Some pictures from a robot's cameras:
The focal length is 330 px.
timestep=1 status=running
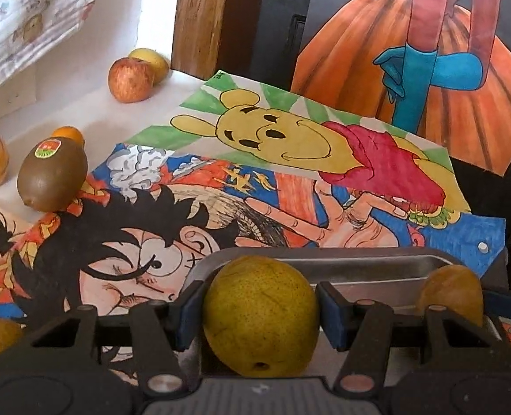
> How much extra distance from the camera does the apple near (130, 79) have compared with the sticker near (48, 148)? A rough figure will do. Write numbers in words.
seventeen centimetres
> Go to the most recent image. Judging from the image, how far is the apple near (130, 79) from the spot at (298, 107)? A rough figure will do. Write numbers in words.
twenty-three centimetres
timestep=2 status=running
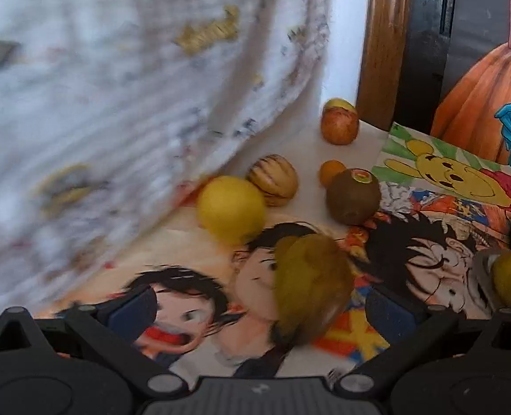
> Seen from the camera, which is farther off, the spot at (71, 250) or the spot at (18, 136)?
the spot at (71, 250)
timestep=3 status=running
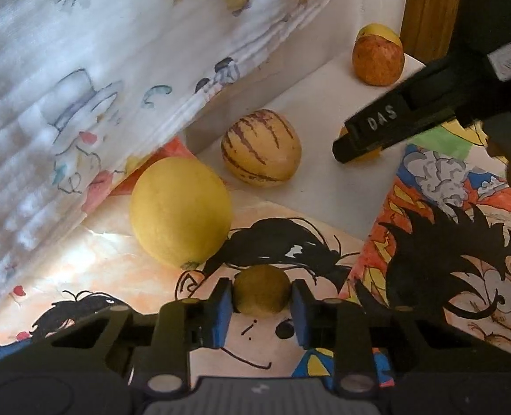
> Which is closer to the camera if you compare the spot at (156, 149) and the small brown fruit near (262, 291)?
the small brown fruit near (262, 291)
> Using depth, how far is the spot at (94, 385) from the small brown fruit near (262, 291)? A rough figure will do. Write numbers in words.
nine centimetres
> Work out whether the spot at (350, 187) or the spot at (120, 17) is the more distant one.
the spot at (350, 187)
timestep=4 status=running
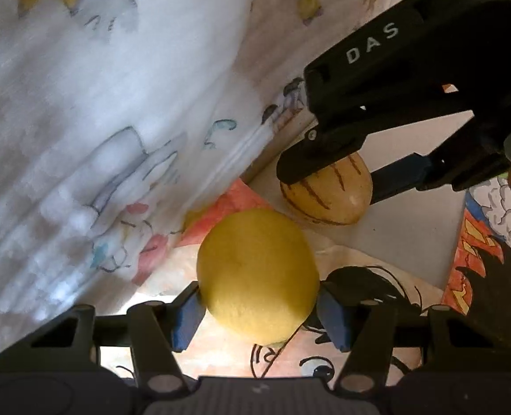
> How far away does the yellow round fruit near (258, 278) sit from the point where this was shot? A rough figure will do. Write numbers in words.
twelve centimetres
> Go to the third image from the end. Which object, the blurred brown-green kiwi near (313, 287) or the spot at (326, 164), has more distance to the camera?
the spot at (326, 164)
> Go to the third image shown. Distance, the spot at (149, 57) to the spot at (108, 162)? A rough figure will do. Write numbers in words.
five centimetres
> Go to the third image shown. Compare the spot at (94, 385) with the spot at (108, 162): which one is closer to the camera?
the spot at (94, 385)
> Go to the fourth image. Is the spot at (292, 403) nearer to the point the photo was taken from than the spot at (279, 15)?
yes
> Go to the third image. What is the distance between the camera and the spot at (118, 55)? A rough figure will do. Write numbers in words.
twelve centimetres
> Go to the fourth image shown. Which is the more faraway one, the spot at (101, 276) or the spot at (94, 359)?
the spot at (101, 276)
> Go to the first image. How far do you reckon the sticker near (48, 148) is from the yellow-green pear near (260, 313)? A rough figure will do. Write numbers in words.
nineteen centimetres
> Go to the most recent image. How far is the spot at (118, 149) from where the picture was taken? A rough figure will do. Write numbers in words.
seven centimetres
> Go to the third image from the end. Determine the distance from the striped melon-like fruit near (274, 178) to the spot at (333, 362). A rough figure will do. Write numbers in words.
eighteen centimetres
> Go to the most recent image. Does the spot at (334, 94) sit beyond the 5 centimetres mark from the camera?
yes
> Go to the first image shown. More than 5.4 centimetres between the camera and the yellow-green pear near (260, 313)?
yes
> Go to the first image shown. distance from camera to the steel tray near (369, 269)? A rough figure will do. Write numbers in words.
twenty-one centimetres
